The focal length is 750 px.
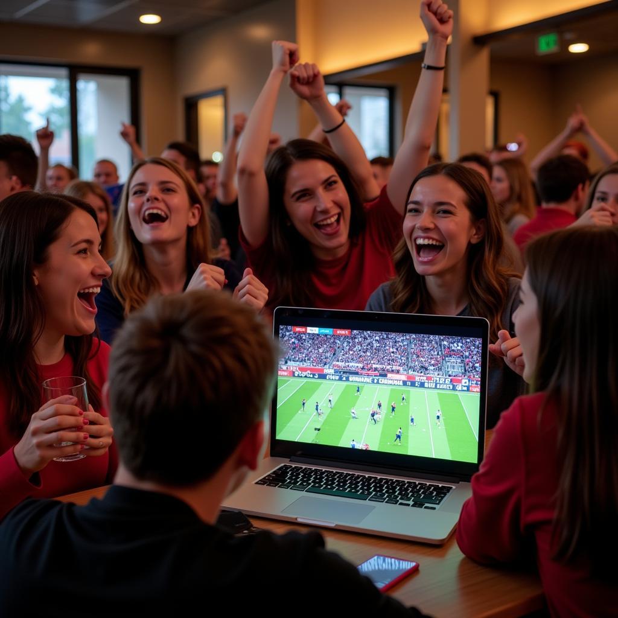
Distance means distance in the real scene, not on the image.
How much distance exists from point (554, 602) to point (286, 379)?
793 mm

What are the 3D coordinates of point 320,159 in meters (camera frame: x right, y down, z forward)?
(0.04, -0.57, 2.84)

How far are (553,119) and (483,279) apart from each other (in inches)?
314

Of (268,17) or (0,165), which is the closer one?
(0,165)

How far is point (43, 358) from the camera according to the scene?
5.98 ft

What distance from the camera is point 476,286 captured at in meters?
2.26

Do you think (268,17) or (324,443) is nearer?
(324,443)

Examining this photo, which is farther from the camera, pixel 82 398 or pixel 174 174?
pixel 174 174

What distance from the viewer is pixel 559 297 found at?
114 cm

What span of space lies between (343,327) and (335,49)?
573cm

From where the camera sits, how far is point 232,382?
88cm

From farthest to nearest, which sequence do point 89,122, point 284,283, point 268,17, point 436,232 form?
point 89,122
point 268,17
point 284,283
point 436,232

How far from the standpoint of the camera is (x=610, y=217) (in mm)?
3082

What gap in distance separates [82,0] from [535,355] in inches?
280

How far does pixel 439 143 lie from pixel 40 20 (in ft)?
14.8

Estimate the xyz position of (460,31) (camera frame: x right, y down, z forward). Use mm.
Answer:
(1106, -2028, 5473)

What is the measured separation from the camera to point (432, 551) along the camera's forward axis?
133 cm

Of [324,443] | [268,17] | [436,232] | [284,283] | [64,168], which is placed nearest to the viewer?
[324,443]

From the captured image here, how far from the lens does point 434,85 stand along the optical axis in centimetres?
270

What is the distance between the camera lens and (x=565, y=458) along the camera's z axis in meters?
1.12

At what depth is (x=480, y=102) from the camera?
568 cm

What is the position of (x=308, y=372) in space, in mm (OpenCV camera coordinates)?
(-1, 148, 1753)

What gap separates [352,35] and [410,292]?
4.95m
